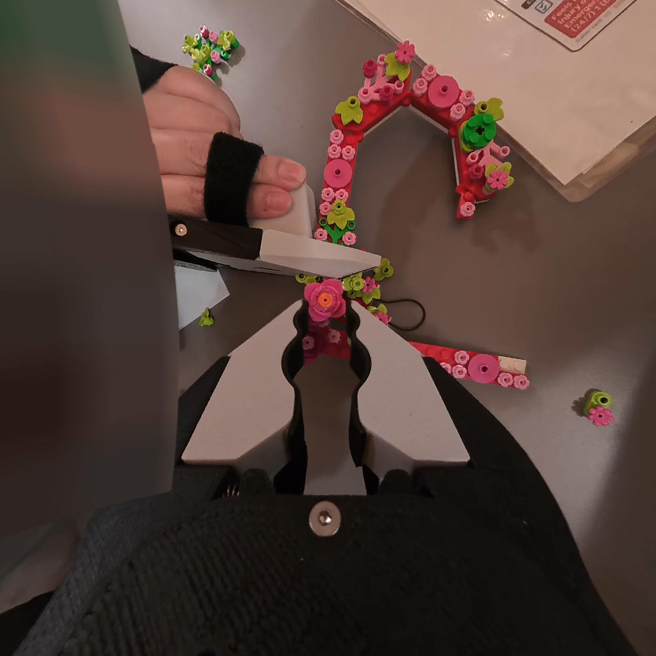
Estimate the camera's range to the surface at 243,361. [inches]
Approximately 3.7 in

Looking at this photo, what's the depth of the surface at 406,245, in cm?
Approximately 17.8 cm

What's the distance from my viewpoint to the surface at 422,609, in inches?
Approximately 1.6 in

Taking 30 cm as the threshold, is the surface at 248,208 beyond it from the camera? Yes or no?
No

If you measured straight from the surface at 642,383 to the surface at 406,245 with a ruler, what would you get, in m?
Approximately 0.142 m

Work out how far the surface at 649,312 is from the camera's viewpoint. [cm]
Approximately 13.9 cm

